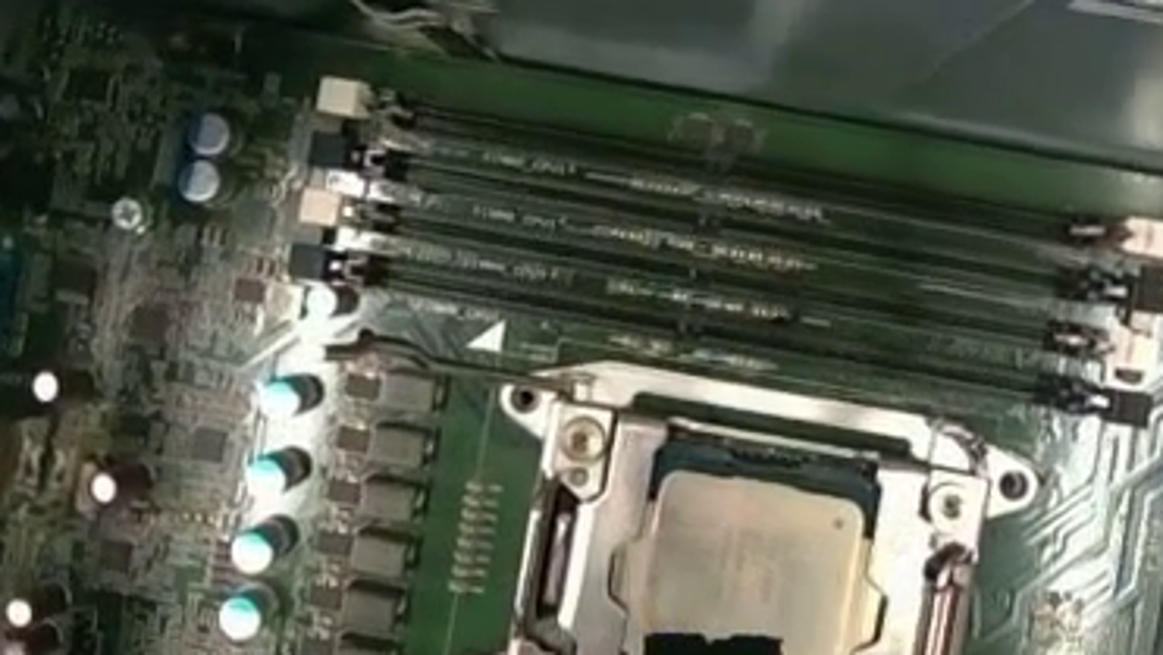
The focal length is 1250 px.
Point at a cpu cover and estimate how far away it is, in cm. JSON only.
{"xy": [578, 524], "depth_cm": 23.0}
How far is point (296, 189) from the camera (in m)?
0.239
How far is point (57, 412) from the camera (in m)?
0.238
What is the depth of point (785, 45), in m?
0.191
